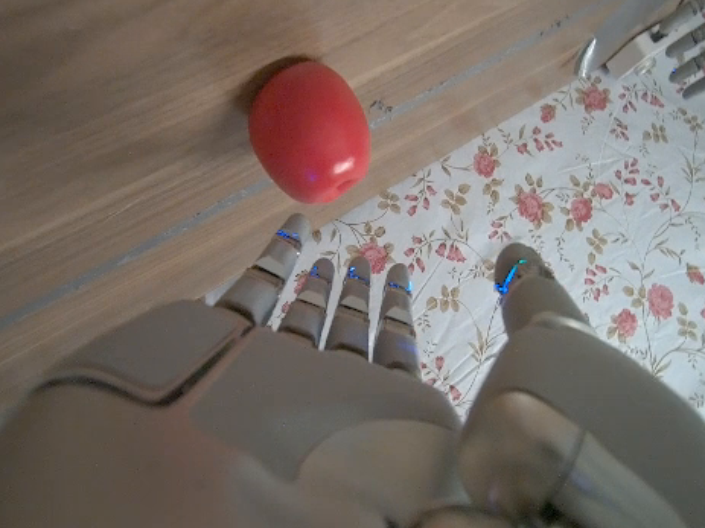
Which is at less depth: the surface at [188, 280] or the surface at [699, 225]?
surface at [188, 280]
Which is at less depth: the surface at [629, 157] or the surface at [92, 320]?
surface at [92, 320]
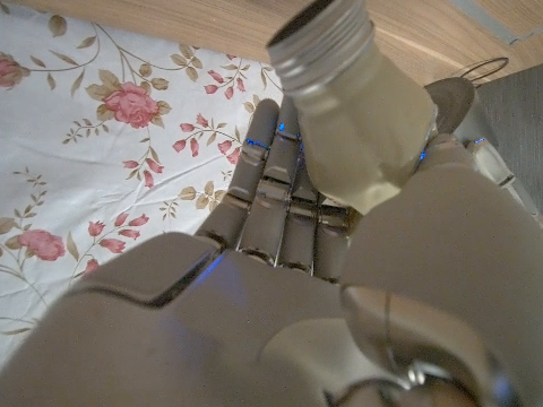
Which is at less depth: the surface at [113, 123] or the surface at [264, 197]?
surface at [264, 197]
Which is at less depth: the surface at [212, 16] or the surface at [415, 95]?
surface at [415, 95]
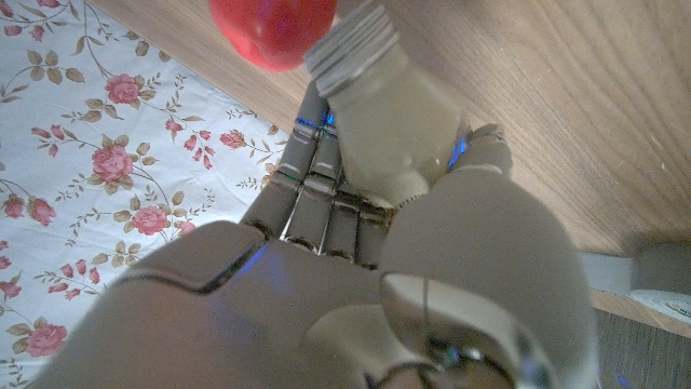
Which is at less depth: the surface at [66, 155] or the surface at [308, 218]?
surface at [308, 218]
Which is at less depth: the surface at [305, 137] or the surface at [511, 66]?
surface at [305, 137]
